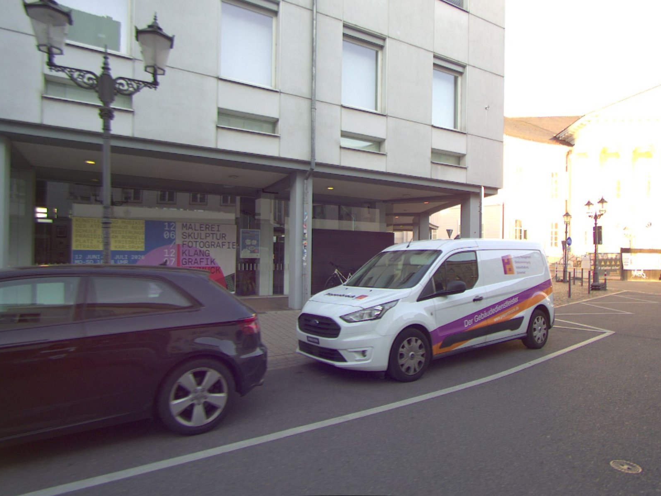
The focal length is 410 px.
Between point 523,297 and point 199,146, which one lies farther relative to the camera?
point 199,146

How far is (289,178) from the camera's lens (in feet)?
35.9

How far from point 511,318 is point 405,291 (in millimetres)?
2302

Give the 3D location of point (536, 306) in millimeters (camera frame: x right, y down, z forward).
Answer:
(3672, 1003, 7049)

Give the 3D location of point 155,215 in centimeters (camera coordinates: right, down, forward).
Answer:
(-497, -89, 1191)

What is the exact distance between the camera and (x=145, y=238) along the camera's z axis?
11520 mm

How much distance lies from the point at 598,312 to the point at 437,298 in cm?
748

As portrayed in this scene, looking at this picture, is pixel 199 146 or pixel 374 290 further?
pixel 199 146

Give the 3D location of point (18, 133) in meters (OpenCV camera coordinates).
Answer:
(-5.95, -2.10, 8.10)

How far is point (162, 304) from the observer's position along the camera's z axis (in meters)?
3.83

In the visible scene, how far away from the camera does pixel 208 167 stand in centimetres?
1061

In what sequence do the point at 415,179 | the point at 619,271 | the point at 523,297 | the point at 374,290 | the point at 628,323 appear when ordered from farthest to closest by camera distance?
the point at 619,271 → the point at 415,179 → the point at 628,323 → the point at 523,297 → the point at 374,290

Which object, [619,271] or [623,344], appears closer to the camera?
[623,344]

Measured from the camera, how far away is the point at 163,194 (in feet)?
50.7

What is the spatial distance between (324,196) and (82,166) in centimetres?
760

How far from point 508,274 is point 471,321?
123 centimetres

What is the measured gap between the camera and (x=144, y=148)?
897cm

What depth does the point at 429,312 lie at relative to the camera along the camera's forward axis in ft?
17.0

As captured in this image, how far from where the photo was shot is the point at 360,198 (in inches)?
611

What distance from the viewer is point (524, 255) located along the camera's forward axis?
6.75 m

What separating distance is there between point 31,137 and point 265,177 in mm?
5417

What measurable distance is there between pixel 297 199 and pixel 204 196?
6758mm

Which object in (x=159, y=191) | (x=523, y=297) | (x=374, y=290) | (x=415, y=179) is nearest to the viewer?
(x=374, y=290)
